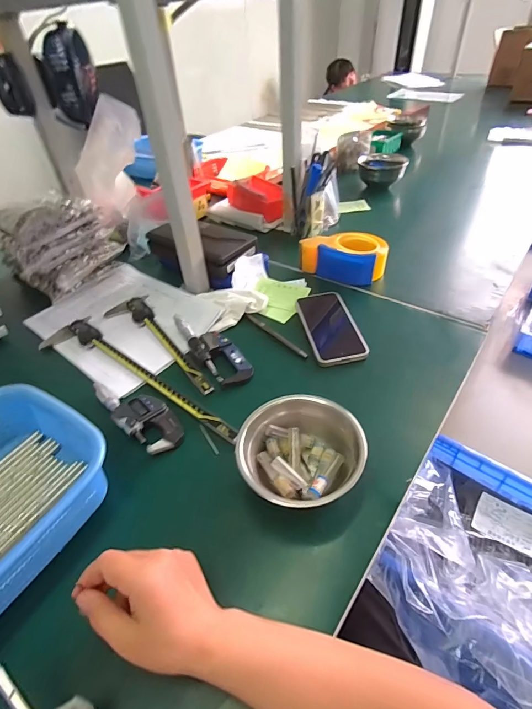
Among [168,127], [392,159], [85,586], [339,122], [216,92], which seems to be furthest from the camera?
[216,92]

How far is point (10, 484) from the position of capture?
418 mm

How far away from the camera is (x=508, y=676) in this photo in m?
0.489

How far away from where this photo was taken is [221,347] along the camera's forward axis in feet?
1.825

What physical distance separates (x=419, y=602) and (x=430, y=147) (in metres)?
2.217

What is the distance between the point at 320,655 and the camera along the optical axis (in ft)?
0.899

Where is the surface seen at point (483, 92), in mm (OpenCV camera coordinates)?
(988, -1191, 1717)

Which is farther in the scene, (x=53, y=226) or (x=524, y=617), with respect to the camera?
(x=53, y=226)

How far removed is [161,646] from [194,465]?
193 mm

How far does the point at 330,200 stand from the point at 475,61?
1504mm

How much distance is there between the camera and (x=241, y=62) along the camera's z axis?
1.857 m

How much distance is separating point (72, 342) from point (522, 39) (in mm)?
2002

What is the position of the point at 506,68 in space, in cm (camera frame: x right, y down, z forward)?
(100.1, -119.0, 157.2)

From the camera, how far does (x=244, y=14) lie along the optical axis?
68.44 inches

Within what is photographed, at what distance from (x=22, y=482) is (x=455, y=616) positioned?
1.982 feet

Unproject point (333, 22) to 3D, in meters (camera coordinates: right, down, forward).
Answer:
(0.356, -1.764, 2.006)

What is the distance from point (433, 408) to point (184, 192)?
17.82 inches

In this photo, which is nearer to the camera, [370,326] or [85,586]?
[85,586]

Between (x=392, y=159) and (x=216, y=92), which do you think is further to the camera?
(x=216, y=92)

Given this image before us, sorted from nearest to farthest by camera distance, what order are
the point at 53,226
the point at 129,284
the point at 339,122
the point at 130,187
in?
the point at 53,226
the point at 129,284
the point at 130,187
the point at 339,122

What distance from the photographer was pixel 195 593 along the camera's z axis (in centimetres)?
29.4

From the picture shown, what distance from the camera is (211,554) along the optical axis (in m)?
0.385

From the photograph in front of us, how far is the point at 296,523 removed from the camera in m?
0.388
